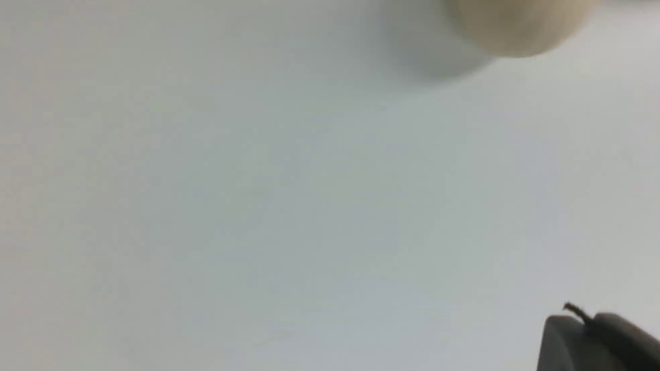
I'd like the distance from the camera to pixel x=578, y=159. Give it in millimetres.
249 millimetres

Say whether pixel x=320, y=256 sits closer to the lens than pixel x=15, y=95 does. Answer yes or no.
no

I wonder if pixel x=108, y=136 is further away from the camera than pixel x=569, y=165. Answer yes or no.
no

